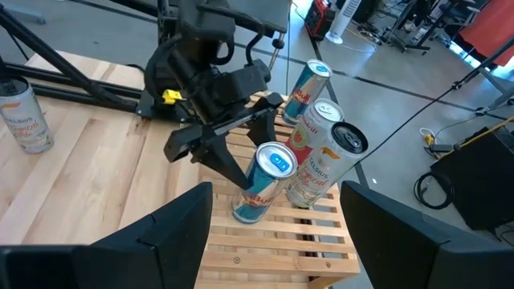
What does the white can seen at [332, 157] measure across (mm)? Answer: 52 millimetres
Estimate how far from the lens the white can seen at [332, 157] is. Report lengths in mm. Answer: 341 millimetres
